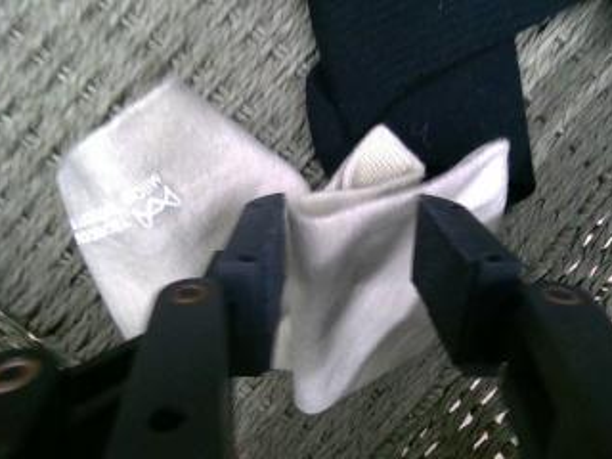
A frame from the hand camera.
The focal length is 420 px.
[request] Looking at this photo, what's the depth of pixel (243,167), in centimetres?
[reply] 11.4 cm
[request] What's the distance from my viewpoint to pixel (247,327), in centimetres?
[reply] 7.9 cm
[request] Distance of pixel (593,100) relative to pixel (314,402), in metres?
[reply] 0.152 m
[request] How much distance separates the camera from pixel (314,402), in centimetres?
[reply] 12.9 cm
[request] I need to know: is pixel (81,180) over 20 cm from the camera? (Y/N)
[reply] N
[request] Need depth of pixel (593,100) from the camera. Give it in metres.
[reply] 0.154 m
